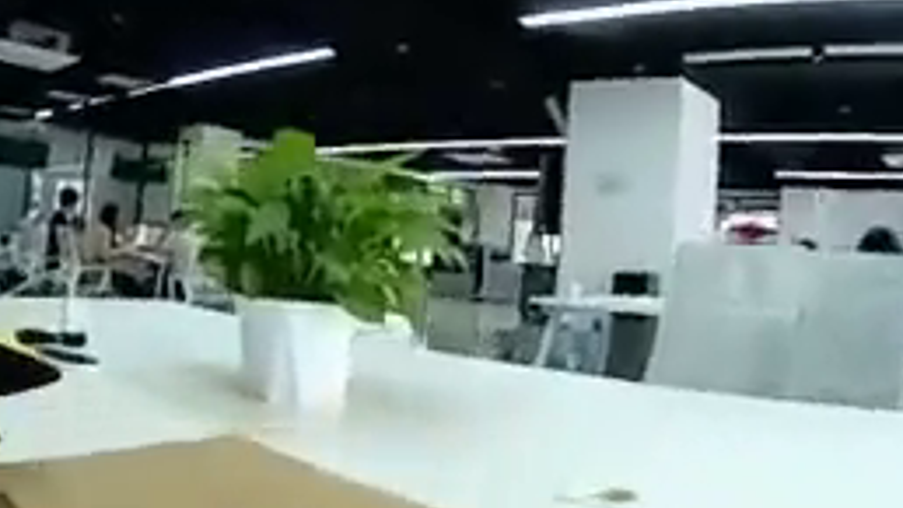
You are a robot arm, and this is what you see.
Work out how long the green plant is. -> 315 mm
